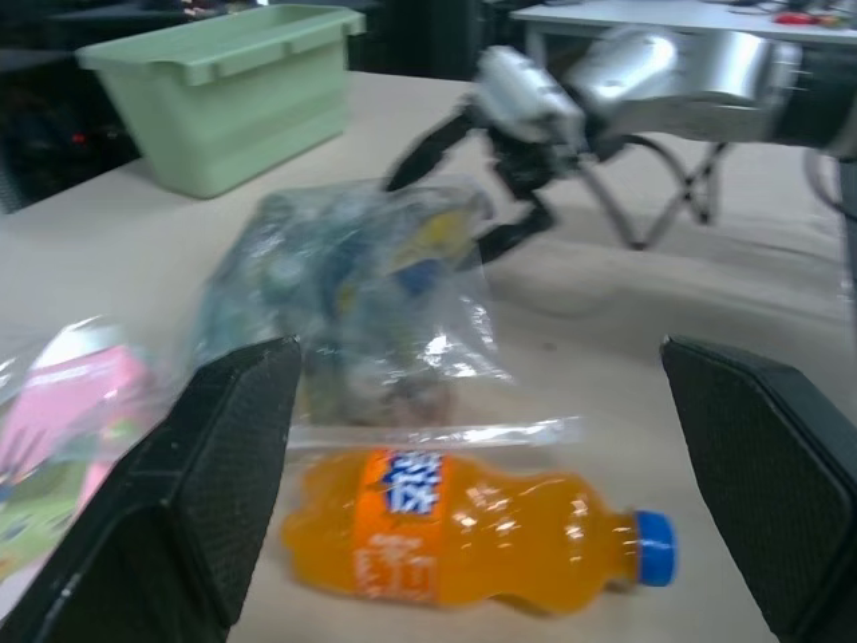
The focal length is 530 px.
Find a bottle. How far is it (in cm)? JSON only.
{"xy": [433, 528], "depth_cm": 19.5}
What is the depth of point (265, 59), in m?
0.518
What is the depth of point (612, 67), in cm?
31.3
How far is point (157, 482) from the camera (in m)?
0.058
